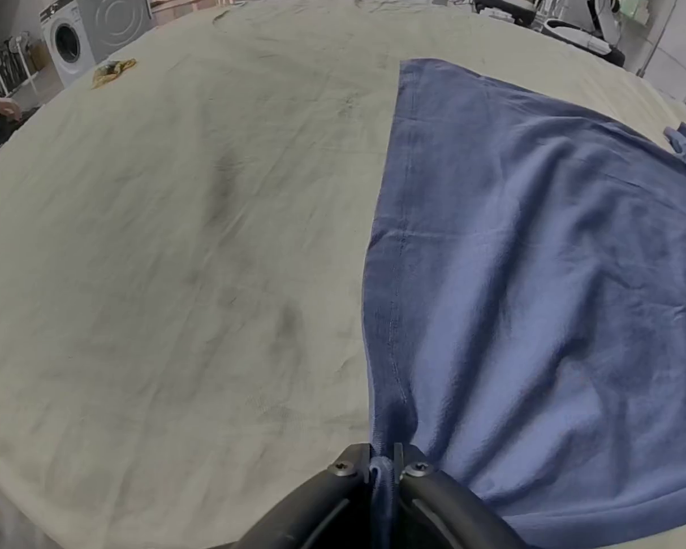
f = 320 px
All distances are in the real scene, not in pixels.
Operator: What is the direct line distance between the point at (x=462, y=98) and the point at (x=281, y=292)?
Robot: 11 inches
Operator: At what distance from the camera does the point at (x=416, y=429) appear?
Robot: 5 inches
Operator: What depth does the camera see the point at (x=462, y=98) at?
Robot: 12 inches
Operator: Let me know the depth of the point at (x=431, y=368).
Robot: 5 inches
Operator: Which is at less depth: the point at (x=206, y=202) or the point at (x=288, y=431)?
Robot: the point at (x=288, y=431)
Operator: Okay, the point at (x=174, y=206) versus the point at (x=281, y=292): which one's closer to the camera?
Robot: the point at (x=281, y=292)
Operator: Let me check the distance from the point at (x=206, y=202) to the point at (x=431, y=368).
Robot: 7 inches
